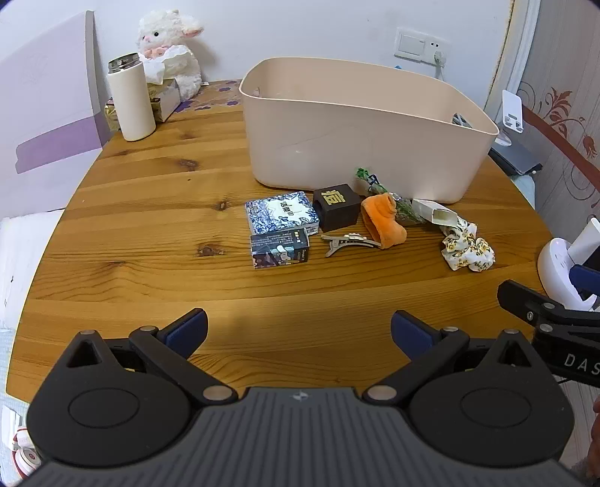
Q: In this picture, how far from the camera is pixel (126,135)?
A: 39.8 centimeters
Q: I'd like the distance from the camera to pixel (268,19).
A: 50.6 centimeters
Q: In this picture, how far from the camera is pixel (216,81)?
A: 61.4 centimeters
